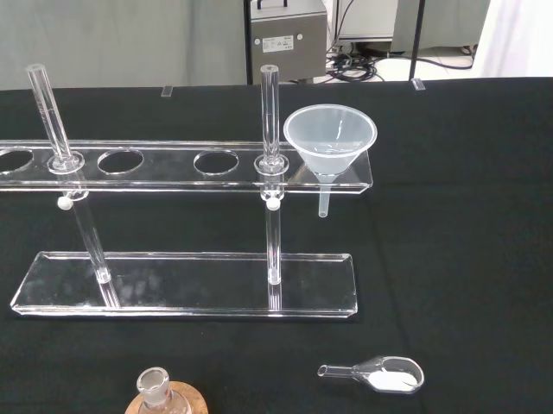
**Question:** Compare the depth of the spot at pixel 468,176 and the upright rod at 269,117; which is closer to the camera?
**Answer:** the upright rod at 269,117

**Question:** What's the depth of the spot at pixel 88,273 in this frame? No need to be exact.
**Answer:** ~26 inches

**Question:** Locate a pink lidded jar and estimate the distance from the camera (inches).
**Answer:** I'd need a view that shows the pink lidded jar, and this one doesn't.

